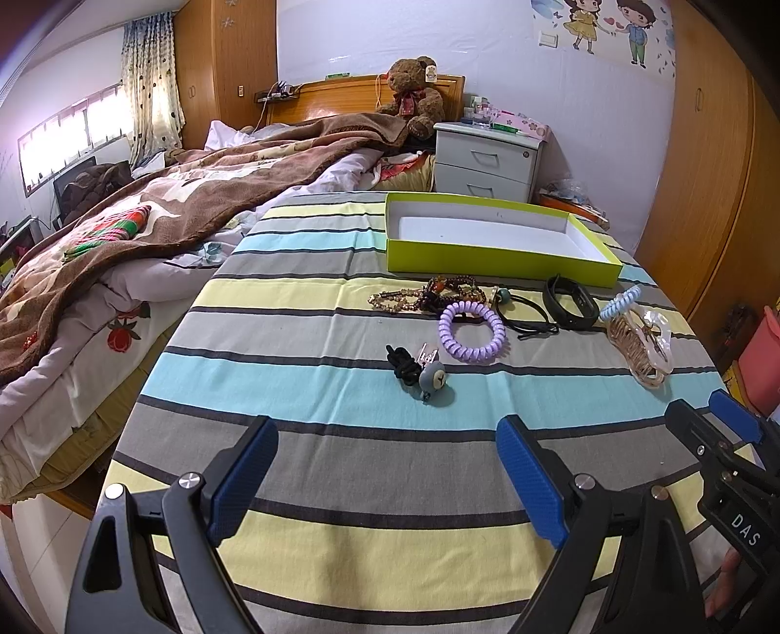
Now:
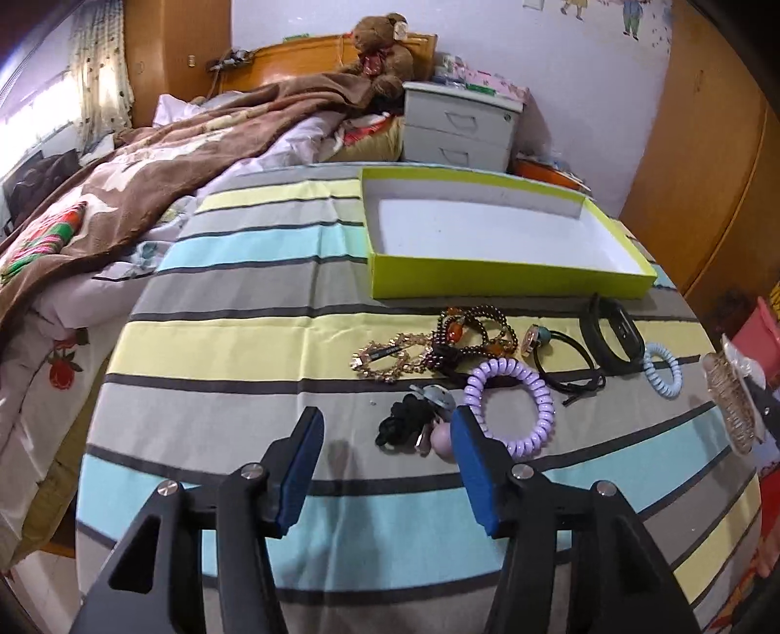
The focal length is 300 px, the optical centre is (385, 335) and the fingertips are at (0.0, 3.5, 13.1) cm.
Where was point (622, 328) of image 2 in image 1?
[581, 300]
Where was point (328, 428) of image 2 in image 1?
[349, 333]
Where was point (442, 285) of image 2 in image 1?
[438, 264]
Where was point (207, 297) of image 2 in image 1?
[274, 267]
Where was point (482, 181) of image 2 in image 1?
[483, 203]
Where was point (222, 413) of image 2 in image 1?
[278, 326]
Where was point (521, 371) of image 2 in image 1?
[481, 309]
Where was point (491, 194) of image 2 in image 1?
[489, 213]
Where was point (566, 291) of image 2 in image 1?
[537, 276]
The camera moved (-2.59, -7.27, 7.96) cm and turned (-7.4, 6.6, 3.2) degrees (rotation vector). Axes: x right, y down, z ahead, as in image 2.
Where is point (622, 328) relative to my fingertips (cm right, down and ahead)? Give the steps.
In image 1: (581, 300)
Lens distortion: too large to triangulate
Depth by eye: about 18.2 cm
Right of the camera: about 18.7 cm
Down from the camera: about -0.5 cm
Offset = (right, down, depth) - fingertips = (18.7, -0.5, 18.2) - (0.0, 3.5, 13.1) = (18.7, -4.0, 5.1) cm
Would closing now pinch that exact spot? no
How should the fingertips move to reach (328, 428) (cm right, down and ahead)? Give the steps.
In image 1: (349, 333)
Lens distortion: small
Without the rotation = (349, 333) rotated by (7.4, -6.6, -3.2) degrees = (312, 297)
Parallax in y = 297 - 428 = -131 px
Pixels from centre = 297 - 335 = -38 px
Depth = (focal length * move down - pixels from centre * move ahead) / parallax = (300 * (-7.27) - (-38) * 7.96) / (-131) = (-2181 - (-302.48)) / (-131) = -1878.52 / (-131) = 14.3 cm
Right of the camera: about -2.9 cm
Down from the camera: about 4.7 cm
Offset = (right, down, depth) - fingertips = (-2.9, 4.7, 14.3) - (0.0, 3.5, 13.1) = (-2.9, 1.2, 1.2) cm
Would closing now pinch that exact spot? maybe
